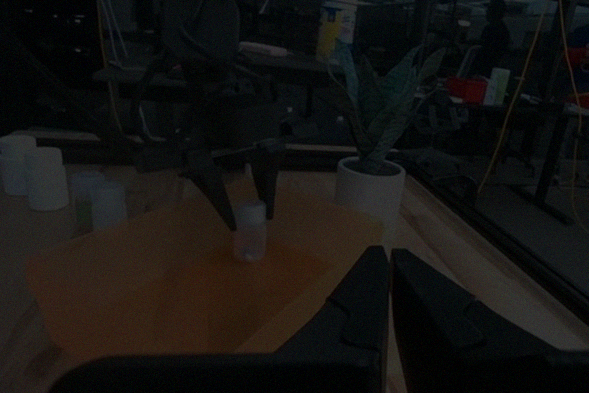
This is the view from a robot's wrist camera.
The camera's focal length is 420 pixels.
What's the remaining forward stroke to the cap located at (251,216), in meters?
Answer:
Around 0.296m forward.
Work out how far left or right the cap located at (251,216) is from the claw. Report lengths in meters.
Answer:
Probably 0.116m left.
